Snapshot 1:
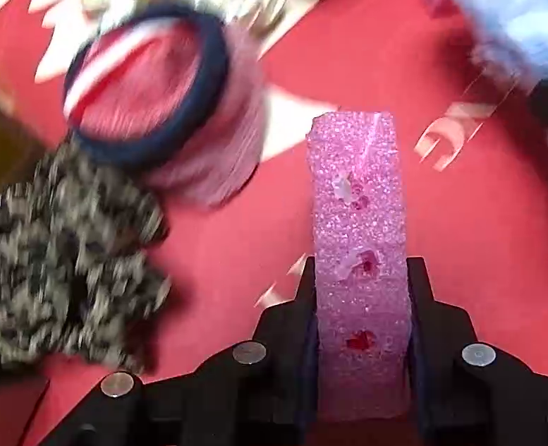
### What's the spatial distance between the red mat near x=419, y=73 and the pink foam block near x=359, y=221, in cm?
Approximately 12.2 cm

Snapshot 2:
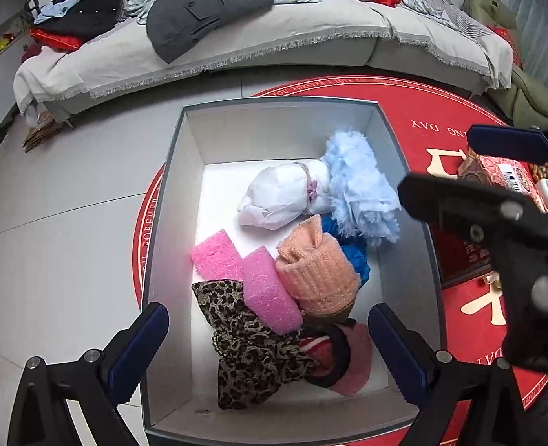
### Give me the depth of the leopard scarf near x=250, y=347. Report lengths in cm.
Approximately 16.2 cm

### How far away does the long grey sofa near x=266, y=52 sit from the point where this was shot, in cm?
Approximately 82.9 cm

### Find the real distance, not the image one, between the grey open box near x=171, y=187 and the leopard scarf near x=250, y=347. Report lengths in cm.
Approximately 14.4 cm

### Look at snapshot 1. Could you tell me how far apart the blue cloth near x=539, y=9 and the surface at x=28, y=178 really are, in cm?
Approximately 20.7 cm

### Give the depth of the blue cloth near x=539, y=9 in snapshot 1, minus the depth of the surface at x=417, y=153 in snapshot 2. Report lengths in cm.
-19.7 cm

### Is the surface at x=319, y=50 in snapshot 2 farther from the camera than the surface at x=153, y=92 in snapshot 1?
Yep

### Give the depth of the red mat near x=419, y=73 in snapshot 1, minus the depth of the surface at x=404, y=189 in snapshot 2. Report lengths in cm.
10.1 cm

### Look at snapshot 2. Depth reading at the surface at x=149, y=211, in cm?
Approximately 27.3 cm

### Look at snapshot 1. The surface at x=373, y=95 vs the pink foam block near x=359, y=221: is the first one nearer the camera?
Nope

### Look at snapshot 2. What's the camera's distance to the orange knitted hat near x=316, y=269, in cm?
Approximately 15.9 cm

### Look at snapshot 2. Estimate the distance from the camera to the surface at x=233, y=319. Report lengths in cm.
Approximately 18.6 cm

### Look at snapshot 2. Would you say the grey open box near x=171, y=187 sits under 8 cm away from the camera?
Nope

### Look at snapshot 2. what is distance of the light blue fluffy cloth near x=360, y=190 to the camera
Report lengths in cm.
Approximately 18.1 cm

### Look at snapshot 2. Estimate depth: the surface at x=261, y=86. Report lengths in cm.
Approximately 105.7 cm

